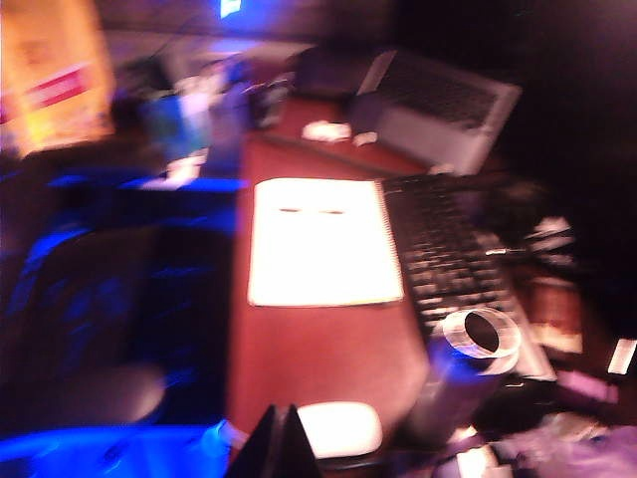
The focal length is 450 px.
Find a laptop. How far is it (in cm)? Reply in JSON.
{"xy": [432, 110], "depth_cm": 99.3}
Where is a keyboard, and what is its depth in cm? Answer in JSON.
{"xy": [452, 274], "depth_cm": 70.9}
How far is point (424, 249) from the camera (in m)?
0.750
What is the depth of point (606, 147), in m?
0.740
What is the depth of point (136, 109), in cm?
110.8
